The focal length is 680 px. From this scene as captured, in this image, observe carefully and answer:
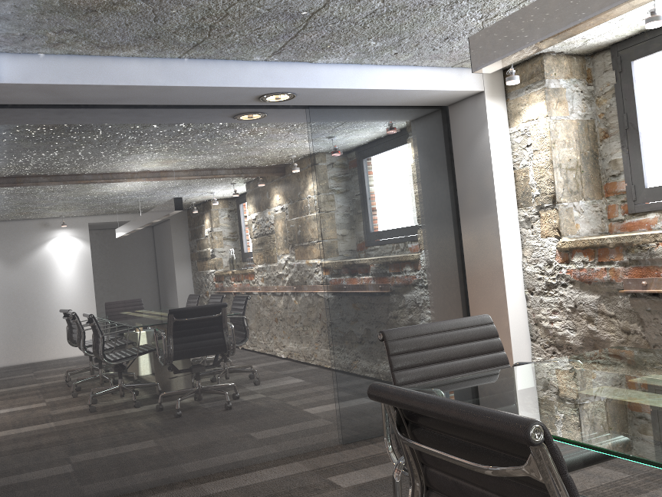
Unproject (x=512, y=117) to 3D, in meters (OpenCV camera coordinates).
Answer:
(1.10, -0.79, 4.18)

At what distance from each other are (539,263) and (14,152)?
2955mm

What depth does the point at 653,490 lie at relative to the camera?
9.50ft

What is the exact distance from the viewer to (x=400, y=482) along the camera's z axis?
4.81 ft

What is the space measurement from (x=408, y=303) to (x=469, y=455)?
3.04 metres

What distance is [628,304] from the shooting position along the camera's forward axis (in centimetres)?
351

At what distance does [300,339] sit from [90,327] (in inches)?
46.3

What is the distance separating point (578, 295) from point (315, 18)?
2082 mm

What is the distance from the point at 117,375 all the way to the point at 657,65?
130 inches

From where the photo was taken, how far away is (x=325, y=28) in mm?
3124

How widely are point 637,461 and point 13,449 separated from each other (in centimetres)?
299

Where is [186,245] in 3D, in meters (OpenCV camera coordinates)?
(-0.79, -0.02, 3.69)

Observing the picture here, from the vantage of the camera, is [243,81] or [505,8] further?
[243,81]

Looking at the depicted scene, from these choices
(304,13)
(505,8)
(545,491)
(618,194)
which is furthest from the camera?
(618,194)

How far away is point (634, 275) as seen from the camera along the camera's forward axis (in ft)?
11.4

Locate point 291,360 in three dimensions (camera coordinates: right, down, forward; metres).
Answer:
(-0.23, 0.65, 3.92)

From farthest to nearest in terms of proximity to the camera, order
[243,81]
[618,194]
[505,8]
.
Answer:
1. [618,194]
2. [243,81]
3. [505,8]

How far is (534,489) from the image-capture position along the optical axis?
1109 mm

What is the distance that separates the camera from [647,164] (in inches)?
151

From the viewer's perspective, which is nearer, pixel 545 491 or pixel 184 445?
pixel 545 491

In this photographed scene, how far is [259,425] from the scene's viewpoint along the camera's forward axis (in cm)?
381

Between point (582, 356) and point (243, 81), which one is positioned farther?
point (243, 81)

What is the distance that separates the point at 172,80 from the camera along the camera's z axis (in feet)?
10.8
